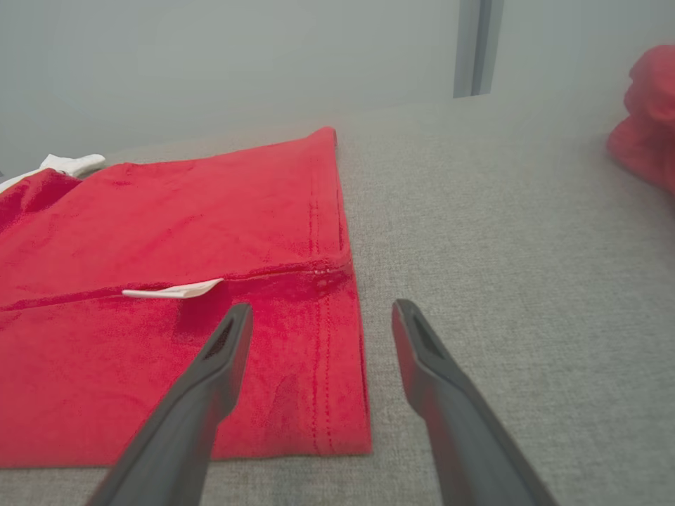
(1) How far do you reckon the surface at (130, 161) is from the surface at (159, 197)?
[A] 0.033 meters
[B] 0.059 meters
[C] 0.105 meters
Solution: [C] 0.105 meters
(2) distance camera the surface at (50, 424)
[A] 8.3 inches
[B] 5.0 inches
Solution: [B] 5.0 inches
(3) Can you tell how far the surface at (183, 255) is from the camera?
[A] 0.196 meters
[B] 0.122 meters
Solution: [A] 0.196 meters
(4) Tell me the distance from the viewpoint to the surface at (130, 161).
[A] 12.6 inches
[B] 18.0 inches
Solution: [A] 12.6 inches
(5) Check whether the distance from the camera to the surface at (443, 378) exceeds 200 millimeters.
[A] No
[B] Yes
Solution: [A] No
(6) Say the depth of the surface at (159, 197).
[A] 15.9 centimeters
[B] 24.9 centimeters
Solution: [B] 24.9 centimeters
